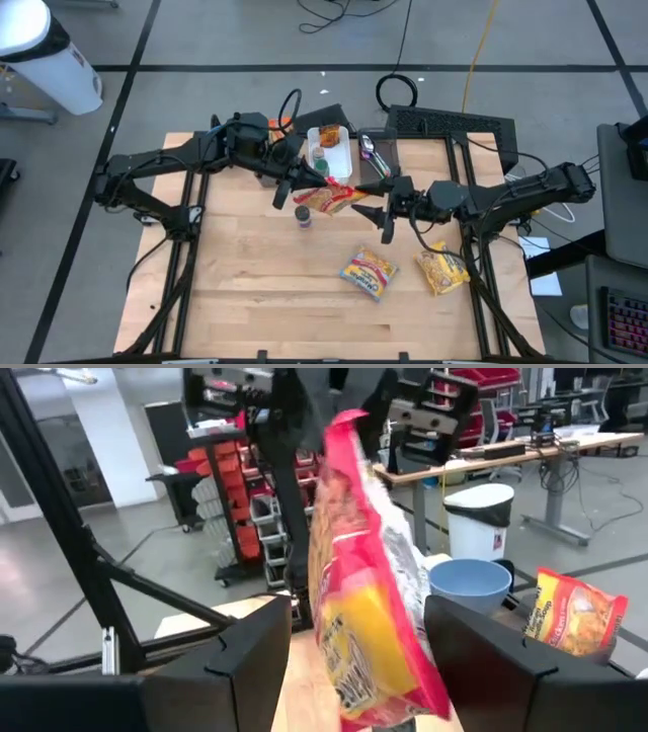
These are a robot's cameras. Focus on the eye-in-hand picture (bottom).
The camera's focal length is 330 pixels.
Operator: Which is closer to the camera if you compare the packet at pixel [363, 610] and the blue bowl at pixel [469, 585]?
[A] the packet
[B] the blue bowl
Robot: A
Operator: Measure the point at [631, 605] to the point at [529, 510], straight line.
[A] 1.01 meters
[B] 0.62 meters
[C] 2.66 meters
[D] 1.64 meters
Robot: D
Operator: Find out if the point at [163, 445] is farther than 2 meters from the camera
[A] Yes
[B] No
Robot: A
Operator: Quick one: the point at [502, 526] or the point at [529, 510], which is farther out from the camera?
[A] the point at [502, 526]
[B] the point at [529, 510]
Robot: B
Operator: If you measured straight from the packet at pixel [363, 610] to the point at [163, 445] with a ruler, what would you get?
[A] 4.74 meters
[B] 9.10 meters
Robot: A
Operator: Given the point at [168, 402] and the point at [78, 646], return the one farther from the camera.
[A] the point at [78, 646]
[B] the point at [168, 402]
Robot: B
